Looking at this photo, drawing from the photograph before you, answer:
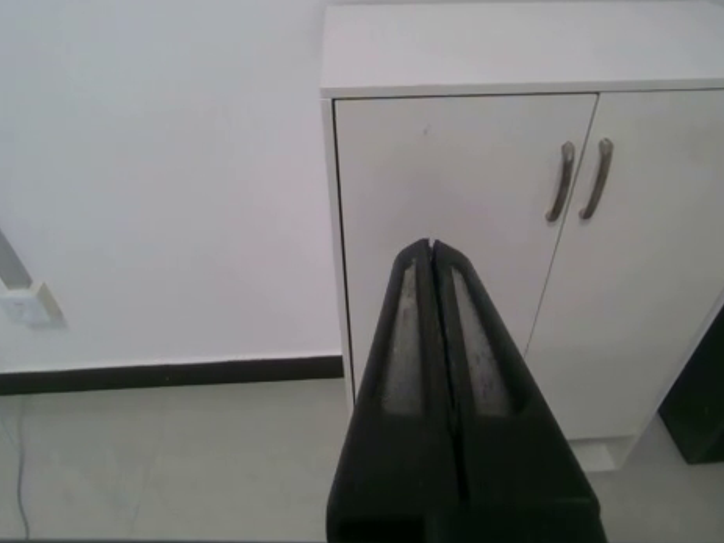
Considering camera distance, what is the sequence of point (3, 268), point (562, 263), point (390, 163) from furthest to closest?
point (3, 268) > point (562, 263) > point (390, 163)

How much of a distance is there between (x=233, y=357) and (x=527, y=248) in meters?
0.752

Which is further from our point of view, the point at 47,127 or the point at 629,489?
the point at 629,489

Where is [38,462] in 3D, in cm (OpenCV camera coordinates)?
(-66.2, 39.2, 107.8)

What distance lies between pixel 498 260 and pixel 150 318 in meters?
0.743

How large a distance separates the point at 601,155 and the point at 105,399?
1116 mm

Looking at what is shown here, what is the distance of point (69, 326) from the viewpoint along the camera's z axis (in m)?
1.058

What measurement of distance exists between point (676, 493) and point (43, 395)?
1.374 metres

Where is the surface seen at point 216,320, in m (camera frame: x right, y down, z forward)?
(-0.294, 0.099, 1.059)

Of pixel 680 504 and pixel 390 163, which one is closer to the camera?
pixel 390 163

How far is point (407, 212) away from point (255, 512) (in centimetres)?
73.2

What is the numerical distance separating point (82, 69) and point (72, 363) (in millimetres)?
668

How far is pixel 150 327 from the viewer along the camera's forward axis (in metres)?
1.069

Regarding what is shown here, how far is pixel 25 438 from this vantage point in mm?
1114

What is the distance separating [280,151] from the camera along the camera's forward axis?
0.813 meters

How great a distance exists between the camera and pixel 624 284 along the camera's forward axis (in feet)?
2.137

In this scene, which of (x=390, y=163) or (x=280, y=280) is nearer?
(x=390, y=163)

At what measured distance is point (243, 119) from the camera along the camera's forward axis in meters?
0.780

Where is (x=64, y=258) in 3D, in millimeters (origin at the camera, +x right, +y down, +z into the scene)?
(-529, -22, 945)

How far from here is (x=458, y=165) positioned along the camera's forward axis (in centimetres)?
51.3

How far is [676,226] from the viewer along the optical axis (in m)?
0.591

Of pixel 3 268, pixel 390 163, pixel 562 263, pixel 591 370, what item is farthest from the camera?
pixel 3 268

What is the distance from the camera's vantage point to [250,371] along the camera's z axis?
115.7 centimetres
